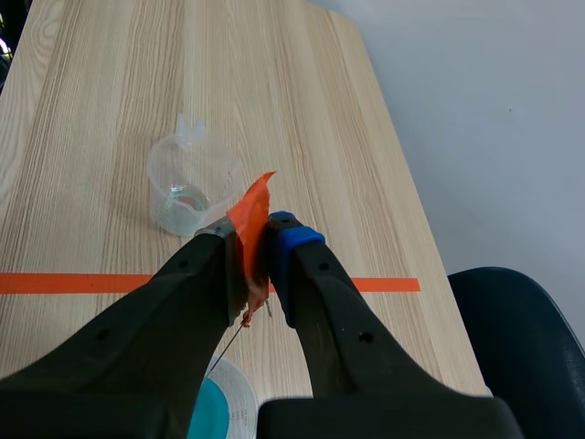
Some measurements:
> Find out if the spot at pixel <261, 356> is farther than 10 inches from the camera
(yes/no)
yes
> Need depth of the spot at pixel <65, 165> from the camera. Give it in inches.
16 inches
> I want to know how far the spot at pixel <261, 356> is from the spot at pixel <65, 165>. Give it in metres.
0.31 metres
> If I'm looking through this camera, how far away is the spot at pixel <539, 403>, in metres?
0.48 metres
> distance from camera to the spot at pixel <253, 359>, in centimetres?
38 centimetres
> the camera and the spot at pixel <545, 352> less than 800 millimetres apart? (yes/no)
yes
